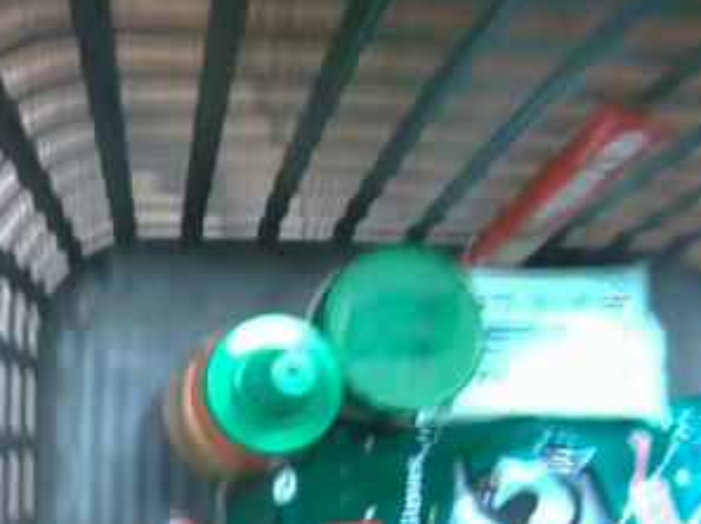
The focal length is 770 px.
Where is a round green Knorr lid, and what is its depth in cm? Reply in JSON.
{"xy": [274, 378], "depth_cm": 25.3}
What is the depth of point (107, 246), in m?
0.36
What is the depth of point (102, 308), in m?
0.37
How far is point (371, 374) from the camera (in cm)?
29.5
